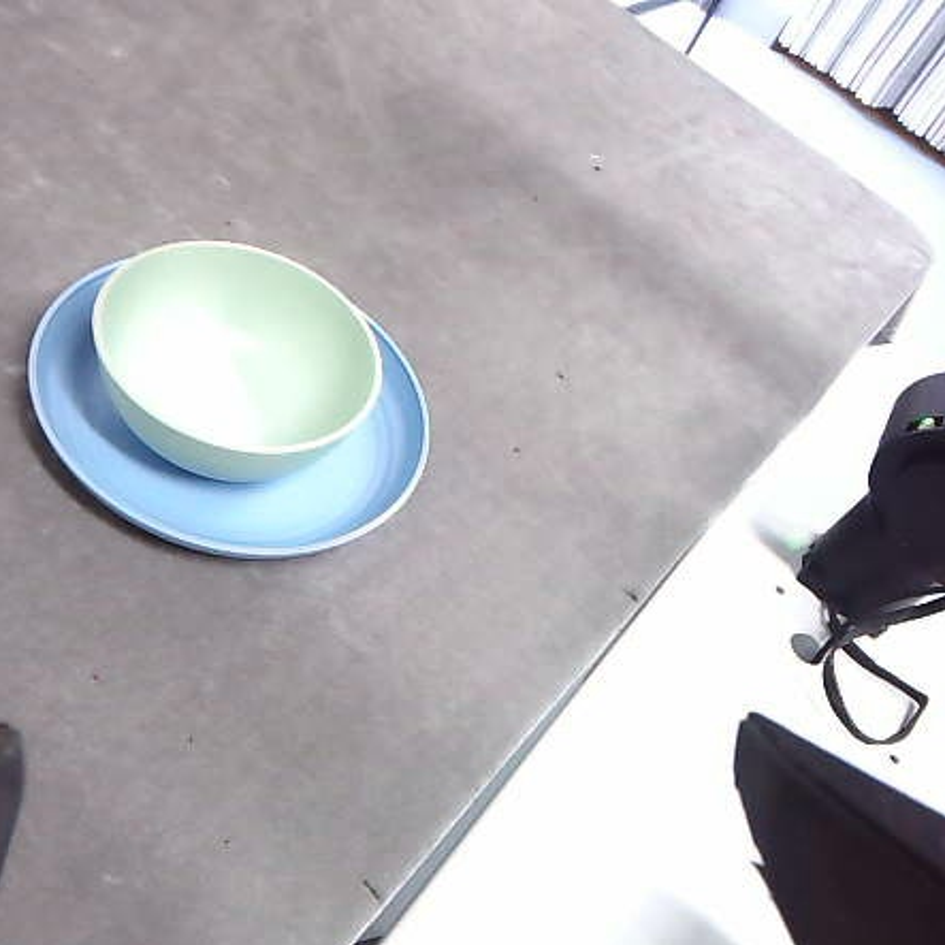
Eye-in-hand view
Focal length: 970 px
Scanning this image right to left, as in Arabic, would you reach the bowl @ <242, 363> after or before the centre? after
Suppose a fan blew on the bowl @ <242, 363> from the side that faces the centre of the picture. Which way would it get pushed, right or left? left
